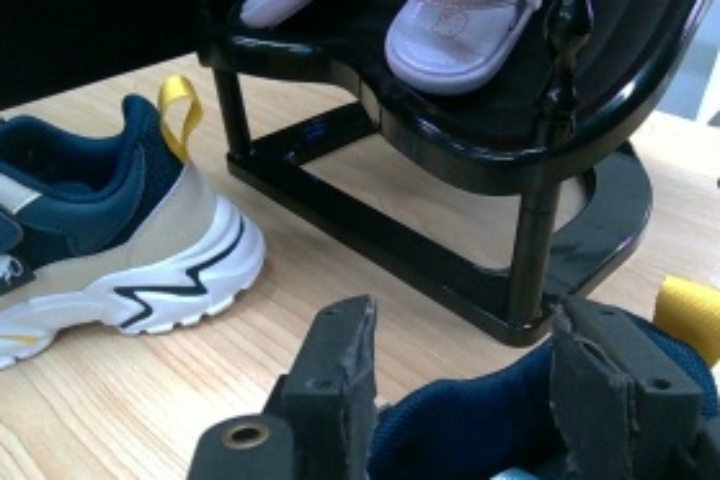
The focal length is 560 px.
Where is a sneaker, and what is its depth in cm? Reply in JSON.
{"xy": [65, 228], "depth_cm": 24.2}
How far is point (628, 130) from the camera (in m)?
0.22
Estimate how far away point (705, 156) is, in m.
0.43
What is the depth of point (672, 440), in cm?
7.3
